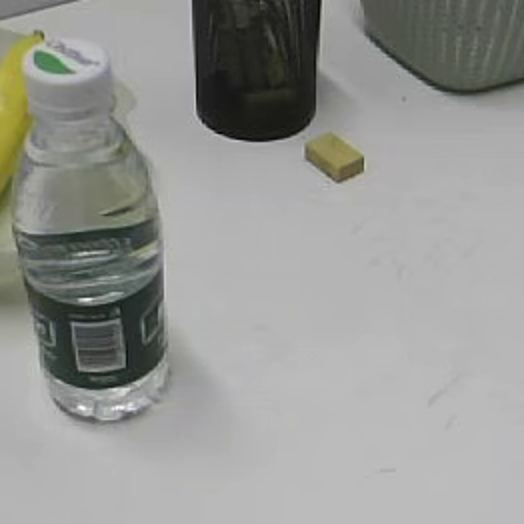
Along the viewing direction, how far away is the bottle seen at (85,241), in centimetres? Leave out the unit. 37.8
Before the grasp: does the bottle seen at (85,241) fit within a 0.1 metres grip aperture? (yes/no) Yes.
